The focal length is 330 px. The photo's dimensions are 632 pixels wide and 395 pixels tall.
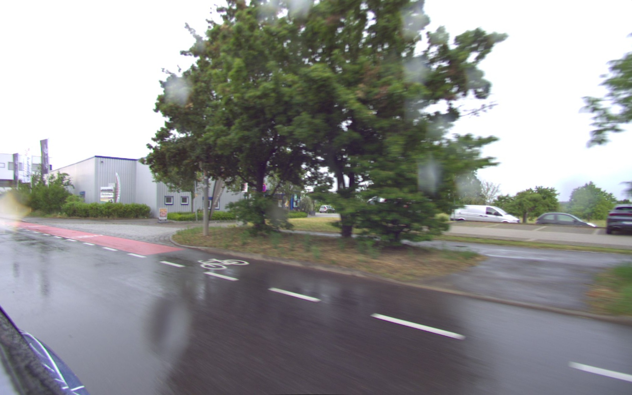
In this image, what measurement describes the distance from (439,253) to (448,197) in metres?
1.32

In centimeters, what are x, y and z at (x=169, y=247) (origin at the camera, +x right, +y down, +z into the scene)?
(-442, 155, 1021)

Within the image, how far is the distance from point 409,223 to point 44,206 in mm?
34442

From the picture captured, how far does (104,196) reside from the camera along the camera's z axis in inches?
1195

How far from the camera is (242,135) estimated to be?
25.9 ft

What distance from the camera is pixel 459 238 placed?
11.6m

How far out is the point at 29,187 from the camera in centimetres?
4020

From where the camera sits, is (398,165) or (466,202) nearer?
(398,165)

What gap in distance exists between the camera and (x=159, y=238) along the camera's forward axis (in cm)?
1245

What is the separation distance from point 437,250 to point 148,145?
9.91 metres

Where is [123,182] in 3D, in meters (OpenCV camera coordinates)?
(-19.53, -1.35, 34.16)

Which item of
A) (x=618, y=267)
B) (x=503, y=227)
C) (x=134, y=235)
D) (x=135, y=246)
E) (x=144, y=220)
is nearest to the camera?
(x=618, y=267)

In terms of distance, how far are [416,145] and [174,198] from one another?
2927cm

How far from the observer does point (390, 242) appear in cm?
785

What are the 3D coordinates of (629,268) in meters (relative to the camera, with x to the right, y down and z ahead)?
(5.93, 1.31, 6.12)

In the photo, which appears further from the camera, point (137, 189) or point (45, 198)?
point (137, 189)

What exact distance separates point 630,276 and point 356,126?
6035 mm

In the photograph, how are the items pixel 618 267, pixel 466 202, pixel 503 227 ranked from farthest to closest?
1. pixel 503 227
2. pixel 466 202
3. pixel 618 267

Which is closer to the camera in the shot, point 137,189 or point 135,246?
point 135,246

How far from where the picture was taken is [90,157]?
109 ft

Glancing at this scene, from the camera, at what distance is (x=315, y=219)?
21951 millimetres

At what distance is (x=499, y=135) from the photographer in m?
7.70

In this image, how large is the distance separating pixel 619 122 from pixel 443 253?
4.16 metres
